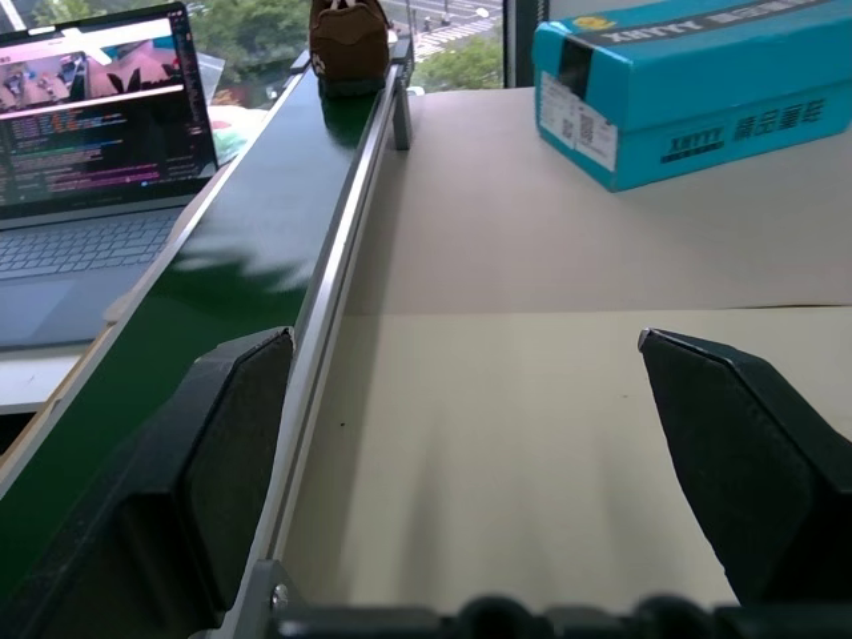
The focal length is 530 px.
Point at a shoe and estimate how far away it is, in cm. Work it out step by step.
Position in the image: (350, 56)
Endpoints: (309, 48), (388, 48)
Span in pixels = 388 - 309 = 79 px
Real span ~ 6.1 cm
Depth = focal length * real span / span in pixels = 530 * 6.1 / 79 = 40.9 cm
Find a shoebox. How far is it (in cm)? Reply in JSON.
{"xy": [672, 87], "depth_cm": 33.7}
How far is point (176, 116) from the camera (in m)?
0.589
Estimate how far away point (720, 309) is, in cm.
27.8
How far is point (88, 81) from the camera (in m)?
0.594
